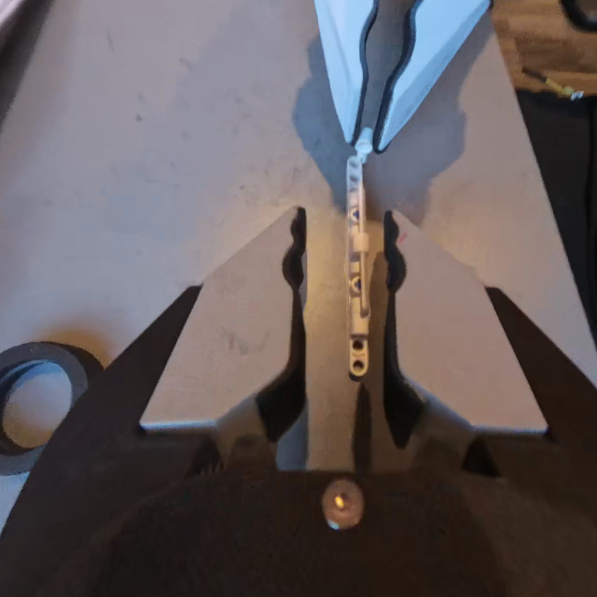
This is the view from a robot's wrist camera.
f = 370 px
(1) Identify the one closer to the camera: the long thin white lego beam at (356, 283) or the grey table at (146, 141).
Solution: the long thin white lego beam
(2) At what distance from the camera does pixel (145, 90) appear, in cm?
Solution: 19.0cm
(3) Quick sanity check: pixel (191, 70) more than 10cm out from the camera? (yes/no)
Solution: yes
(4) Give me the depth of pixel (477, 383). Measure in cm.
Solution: 6.9cm
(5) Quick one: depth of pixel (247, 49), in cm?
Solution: 19.7cm
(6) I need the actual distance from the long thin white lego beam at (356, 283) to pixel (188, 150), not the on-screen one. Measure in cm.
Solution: 10.8cm
